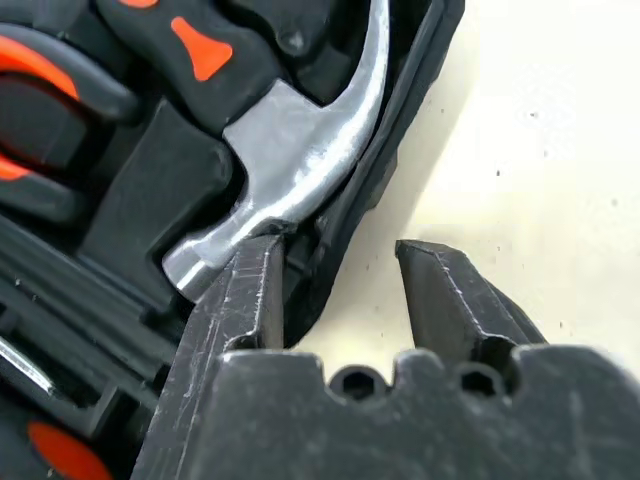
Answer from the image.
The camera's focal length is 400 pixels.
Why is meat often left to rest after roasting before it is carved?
Resting lets the juices settle back through the meat, so less is lost when it is cut.
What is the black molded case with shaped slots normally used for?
It is normally used for storing and carrying tools so that each one stays in its place.
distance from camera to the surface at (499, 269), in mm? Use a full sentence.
The z-distance from the camera to the surface at (499, 269) is 103mm.
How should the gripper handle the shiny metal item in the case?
It should grip it firmly and lift it slowly, since the metal is heavy and smooth and could slip.
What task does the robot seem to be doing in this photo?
It seems to be reaching its gripper into a tool case, either to pick up a tool or to put one away.
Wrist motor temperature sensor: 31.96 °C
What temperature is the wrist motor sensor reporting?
The wrist motor sensor is reporting 31.96 °C.
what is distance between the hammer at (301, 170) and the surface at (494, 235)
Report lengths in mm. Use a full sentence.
In the real scene, the hammer at (301, 170) and the surface at (494, 235) are separated by 55mm, point to point.
